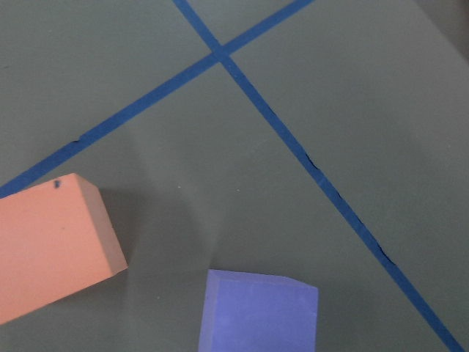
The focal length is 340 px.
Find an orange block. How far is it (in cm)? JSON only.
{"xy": [61, 248], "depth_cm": 18.2}
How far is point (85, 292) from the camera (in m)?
0.235
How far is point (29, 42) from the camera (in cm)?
25.8
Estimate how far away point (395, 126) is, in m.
0.300
